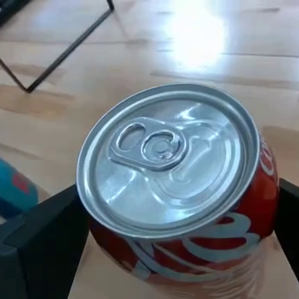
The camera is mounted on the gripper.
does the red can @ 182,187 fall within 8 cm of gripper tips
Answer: yes
